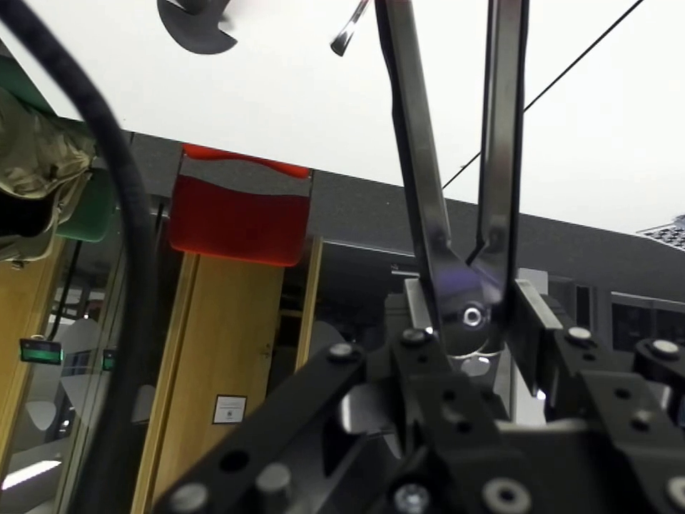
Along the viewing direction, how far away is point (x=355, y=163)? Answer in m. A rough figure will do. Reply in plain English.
Seen from the camera, point (x=355, y=163) lies at a depth of 1.0 meters.
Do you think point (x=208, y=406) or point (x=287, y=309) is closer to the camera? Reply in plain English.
Weighing point (x=208, y=406) against point (x=287, y=309) for camera distance, the nearer is point (x=208, y=406).
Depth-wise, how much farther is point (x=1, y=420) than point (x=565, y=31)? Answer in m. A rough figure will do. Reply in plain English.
From the viewpoint, point (x=1, y=420) is farther than point (x=565, y=31) by approximately 3.0 meters.
